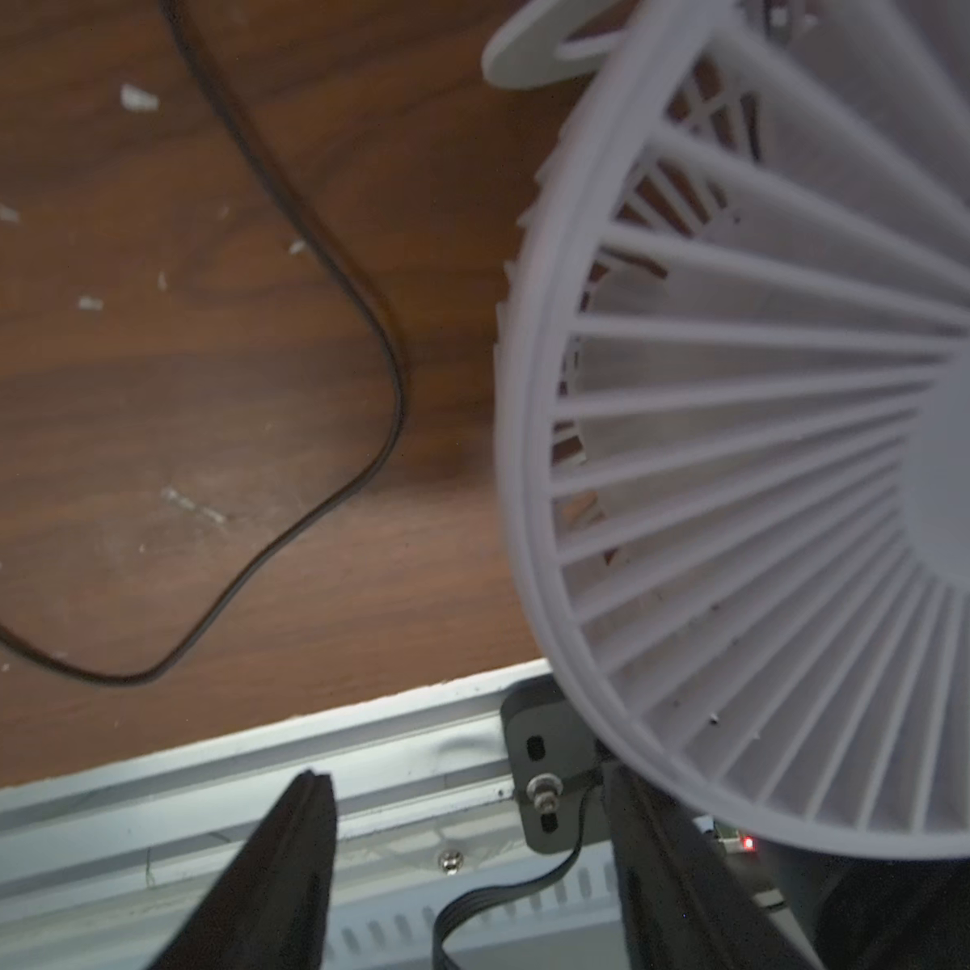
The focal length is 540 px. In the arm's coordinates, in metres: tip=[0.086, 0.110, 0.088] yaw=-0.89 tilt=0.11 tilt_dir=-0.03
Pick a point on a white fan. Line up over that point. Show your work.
White fan: at (879, 516)
Going straight down, the gripper lands at: (427, 564)
Error right in the image ≈ 0.055 m
Error up in the image ≈ 0.053 m
Image right, in the arm's axes = (cos(yaw), sin(yaw)) = (cos(-0.89), sin(-0.89)) = (0.629, -0.777)
Image up, in the arm's axes = (-sin(yaw), cos(yaw)) = (0.777, 0.629)
Move = error right * image right + error up * image up = 0.055 * (0.629, -0.777) + 0.053 * (0.777, 0.629) = (0.076, -0.009) m
New position = tip + move = (0.086, 0.110) + (0.076, -0.009) = (0.162, 0.101) m
Length of the move = sqrt(0.076^2 + (-0.009)^2) = 0.077 m
Lined up to begin with (within 0.02 m)? 0.077 >= 0.02, so no
